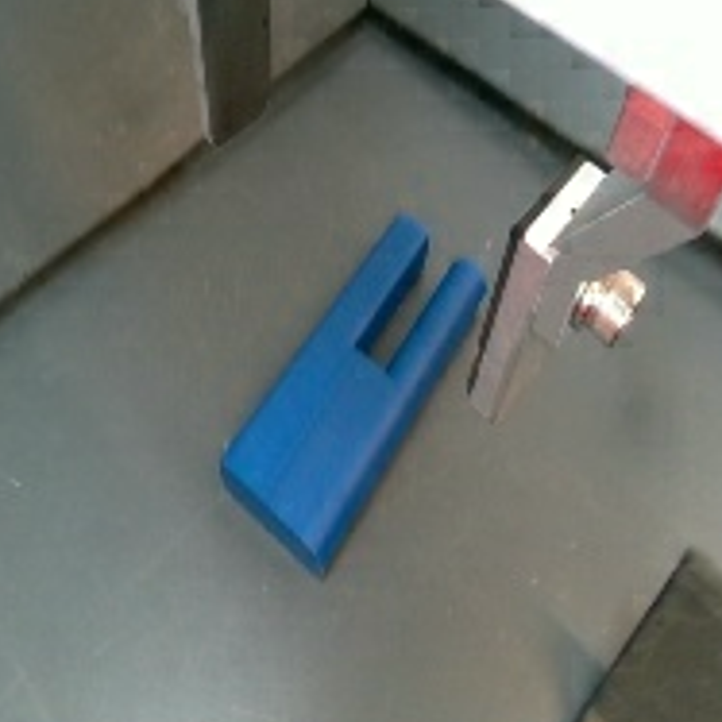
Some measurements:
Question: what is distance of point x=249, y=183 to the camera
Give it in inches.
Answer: about 10 in

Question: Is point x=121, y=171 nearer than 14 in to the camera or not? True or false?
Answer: true

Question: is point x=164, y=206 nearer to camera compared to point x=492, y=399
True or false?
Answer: false

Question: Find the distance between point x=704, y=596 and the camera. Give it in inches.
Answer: about 6 in

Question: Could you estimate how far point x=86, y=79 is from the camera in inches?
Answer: about 9 in

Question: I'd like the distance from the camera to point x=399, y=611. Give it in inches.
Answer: about 7 in

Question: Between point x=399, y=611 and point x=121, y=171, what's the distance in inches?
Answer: about 6 in

